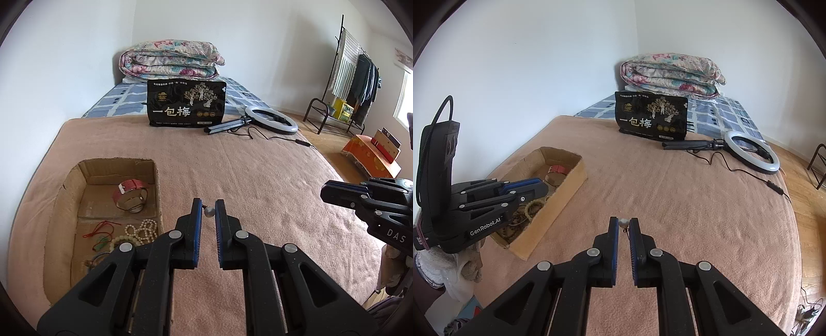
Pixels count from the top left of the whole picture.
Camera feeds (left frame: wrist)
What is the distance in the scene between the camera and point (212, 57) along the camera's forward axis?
2.995ft

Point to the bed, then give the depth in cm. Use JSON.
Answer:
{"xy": [245, 176], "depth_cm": 36.0}

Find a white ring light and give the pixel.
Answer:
[271,120]

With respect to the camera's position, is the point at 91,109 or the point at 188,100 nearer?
the point at 188,100

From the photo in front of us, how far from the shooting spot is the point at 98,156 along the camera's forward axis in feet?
1.096

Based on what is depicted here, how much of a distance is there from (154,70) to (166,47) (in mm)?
182

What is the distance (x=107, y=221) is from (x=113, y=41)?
1.100 m

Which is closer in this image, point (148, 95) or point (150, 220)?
point (150, 220)

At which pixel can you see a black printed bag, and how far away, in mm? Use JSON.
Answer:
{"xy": [187, 103], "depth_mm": 448}

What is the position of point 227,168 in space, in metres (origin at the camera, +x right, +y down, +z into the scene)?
(0.047, 0.015, 0.369)

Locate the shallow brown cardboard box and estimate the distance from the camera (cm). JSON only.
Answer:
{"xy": [78, 186], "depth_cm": 22.4}

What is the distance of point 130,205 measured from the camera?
22.9 cm

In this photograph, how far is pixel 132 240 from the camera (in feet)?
0.665

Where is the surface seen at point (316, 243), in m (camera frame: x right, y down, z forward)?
(0.221, 0.164, 0.236)

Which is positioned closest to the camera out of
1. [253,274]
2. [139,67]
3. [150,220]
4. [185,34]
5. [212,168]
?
[253,274]

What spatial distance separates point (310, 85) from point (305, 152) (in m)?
1.889

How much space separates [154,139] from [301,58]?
206.9cm

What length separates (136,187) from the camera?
8.52 inches

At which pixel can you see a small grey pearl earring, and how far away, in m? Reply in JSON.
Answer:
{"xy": [209, 212], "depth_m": 0.122}

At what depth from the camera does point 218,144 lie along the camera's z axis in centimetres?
44.3

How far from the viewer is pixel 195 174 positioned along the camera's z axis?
0.341 metres

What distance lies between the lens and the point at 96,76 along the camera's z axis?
1.946 feet

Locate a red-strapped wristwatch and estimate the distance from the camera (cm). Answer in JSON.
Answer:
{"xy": [131, 192], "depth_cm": 21.5}
